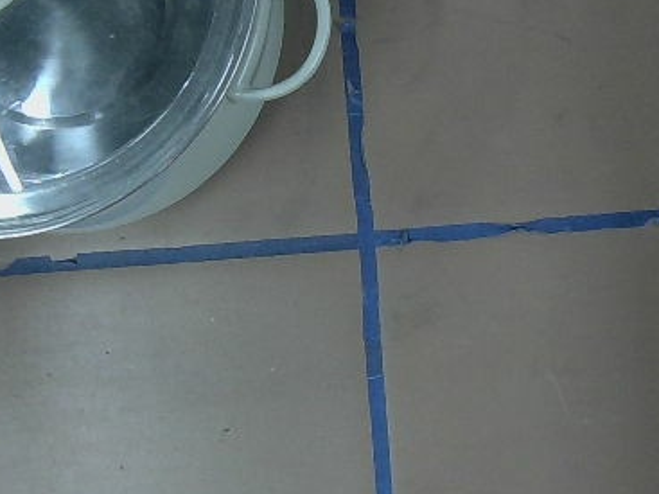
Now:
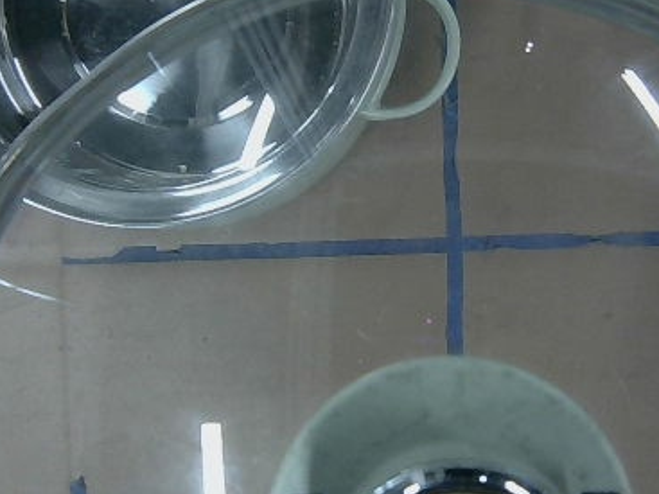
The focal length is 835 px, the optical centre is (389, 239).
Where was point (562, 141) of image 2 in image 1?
[475, 124]
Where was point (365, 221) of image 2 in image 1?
[271, 219]
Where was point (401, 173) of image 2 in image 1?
[306, 166]
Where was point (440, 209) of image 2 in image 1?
[350, 202]
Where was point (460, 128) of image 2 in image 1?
[366, 116]
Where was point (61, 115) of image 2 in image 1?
moved
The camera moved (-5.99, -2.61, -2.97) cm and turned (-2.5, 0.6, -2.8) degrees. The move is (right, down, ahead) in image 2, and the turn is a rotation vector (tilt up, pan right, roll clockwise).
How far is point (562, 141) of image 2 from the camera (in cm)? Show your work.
Match in image 1: (475, 124)
Lens distortion: small
Corrected for the turn = (475, 124) rotated by (2.5, -0.6, 2.8) degrees = (473, 91)
Shift in x = 473 - 562 = -89 px
Pixels from centre = 473 - 389 = 84 px
Depth = (focal length * move right - pixels from centre * move ahead) / shift = (835 * (-5.99) - 84 * (-2.97)) / (-89) = (-5001.65 - (-249.48)) / (-89) = -4752.17 / (-89) = 53.4 cm
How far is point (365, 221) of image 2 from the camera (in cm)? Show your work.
Match in image 1: (271, 219)
Lens distortion: small
Corrected for the turn = (271, 219) rotated by (2.5, -0.6, 2.8) degrees = (264, 176)
Shift in x = 264 - 365 = -101 px
Pixels from centre = 264 - 389 = -125 px
Depth = (focal length * move right - pixels from centre * move ahead) / shift = (835 * (-5.99) - (-125) * (-2.97)) / (-101) = (-5001.65 - 371.25) / (-101) = -5372.9 / (-101) = 53.2 cm
